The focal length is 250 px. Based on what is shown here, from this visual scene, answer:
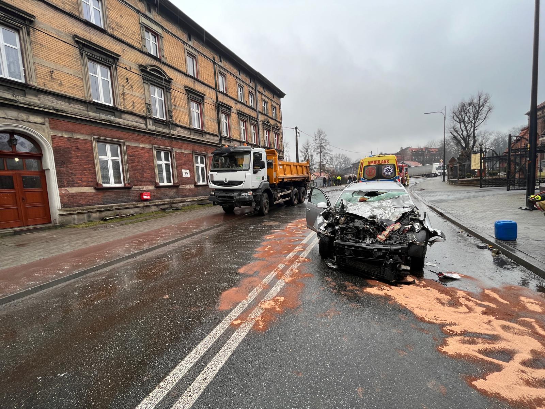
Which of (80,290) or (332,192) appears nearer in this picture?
(80,290)

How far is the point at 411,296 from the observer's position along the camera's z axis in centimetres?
343

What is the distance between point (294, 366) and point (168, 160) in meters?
15.2

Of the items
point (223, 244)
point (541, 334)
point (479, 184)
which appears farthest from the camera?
point (479, 184)

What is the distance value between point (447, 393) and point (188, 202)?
51.6 feet

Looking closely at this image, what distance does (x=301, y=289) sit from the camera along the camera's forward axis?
376cm

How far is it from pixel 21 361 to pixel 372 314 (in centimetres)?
373

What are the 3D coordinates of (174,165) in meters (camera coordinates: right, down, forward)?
(-6.03, -2.38, 15.45)

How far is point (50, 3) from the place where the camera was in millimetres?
9836

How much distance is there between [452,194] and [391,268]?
17.2 metres

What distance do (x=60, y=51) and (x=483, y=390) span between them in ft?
49.5

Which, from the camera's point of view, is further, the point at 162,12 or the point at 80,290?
the point at 162,12

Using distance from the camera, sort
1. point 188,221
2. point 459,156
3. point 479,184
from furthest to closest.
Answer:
point 459,156
point 479,184
point 188,221

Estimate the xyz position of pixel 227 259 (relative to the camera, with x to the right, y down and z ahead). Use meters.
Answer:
(-0.96, 1.19, 5.39)

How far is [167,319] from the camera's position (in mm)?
3125

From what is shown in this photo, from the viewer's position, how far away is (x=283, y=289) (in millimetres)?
3791

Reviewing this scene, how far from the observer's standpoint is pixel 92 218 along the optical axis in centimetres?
1090

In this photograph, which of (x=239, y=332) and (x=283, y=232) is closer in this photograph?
(x=239, y=332)

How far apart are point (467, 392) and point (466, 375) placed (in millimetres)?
195

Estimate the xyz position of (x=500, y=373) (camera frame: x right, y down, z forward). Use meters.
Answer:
(1.86, 1.37, 2.04)

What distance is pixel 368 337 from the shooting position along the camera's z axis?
2.57 meters

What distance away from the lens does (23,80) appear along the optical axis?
9.13 m

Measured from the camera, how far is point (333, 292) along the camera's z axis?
11.9ft
